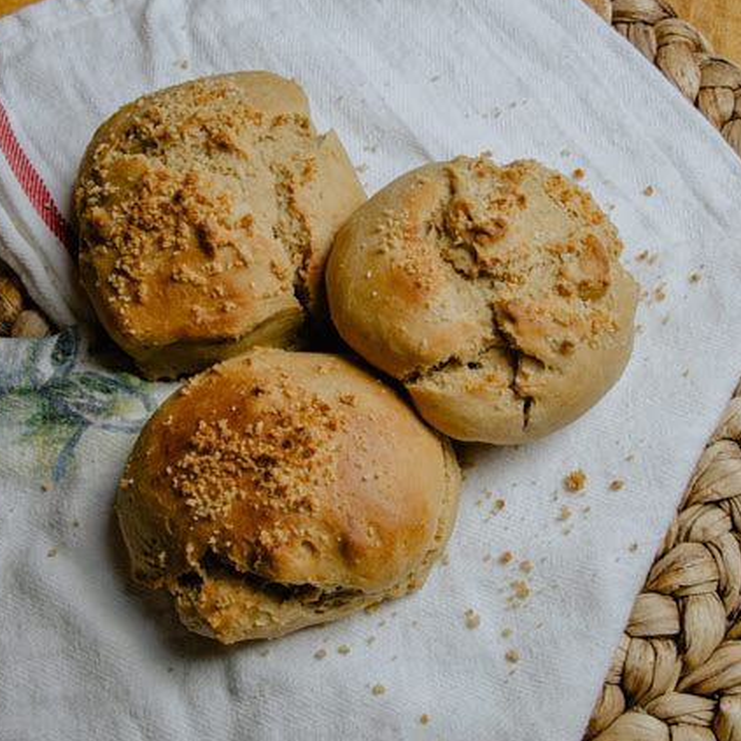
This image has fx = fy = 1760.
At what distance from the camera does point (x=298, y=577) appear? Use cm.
~49.7 centimeters.
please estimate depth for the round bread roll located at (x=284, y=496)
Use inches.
~19.5 inches.
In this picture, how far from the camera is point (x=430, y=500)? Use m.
~0.510 meters.
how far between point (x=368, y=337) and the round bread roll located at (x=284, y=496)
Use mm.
~55 millimeters.
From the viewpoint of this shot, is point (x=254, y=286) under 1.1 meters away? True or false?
True.
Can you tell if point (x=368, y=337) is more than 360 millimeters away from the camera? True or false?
True.
